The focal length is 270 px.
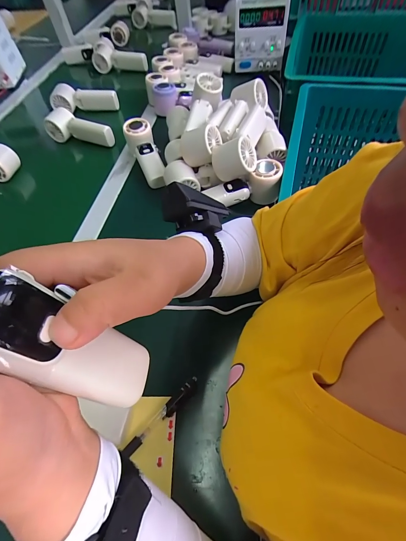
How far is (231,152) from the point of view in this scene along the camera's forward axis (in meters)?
0.446

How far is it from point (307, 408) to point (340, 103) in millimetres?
685

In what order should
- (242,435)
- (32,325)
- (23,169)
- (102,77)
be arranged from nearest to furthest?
(32,325)
(242,435)
(23,169)
(102,77)

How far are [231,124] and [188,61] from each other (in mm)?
446

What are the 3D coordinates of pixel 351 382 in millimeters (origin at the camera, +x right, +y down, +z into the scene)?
(102, 77, 176)

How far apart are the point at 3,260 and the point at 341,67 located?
1.155 meters

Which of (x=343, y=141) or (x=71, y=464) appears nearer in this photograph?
(x=71, y=464)

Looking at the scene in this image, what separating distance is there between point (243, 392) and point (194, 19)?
1.175m

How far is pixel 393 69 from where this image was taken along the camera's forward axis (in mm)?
884

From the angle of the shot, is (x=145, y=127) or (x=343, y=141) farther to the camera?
(x=343, y=141)

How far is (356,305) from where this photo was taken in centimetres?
19.3

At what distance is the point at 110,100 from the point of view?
72.4cm

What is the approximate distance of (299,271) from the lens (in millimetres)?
273

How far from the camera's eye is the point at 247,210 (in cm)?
48.5

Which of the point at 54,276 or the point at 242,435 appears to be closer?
the point at 54,276

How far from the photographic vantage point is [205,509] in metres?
0.235

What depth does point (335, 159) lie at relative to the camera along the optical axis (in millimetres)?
729

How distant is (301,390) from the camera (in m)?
0.190

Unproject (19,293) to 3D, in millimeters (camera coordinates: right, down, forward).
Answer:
(-79, 11, 117)

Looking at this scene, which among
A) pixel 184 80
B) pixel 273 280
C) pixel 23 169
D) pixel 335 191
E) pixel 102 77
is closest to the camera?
pixel 335 191

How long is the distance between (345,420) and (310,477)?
40mm

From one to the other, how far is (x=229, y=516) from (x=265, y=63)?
936 millimetres

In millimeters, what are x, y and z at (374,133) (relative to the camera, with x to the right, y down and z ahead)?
(406, -317, 663)
